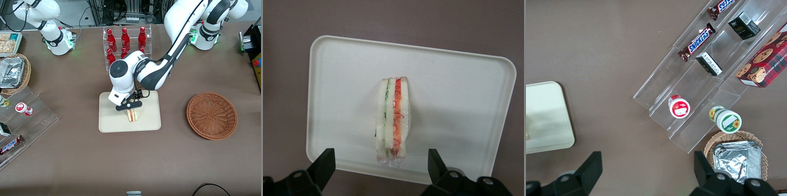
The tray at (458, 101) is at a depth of 30.1 cm.
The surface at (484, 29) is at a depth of 27.9 cm.
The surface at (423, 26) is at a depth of 28.6 cm.
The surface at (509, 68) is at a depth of 28.5 cm.
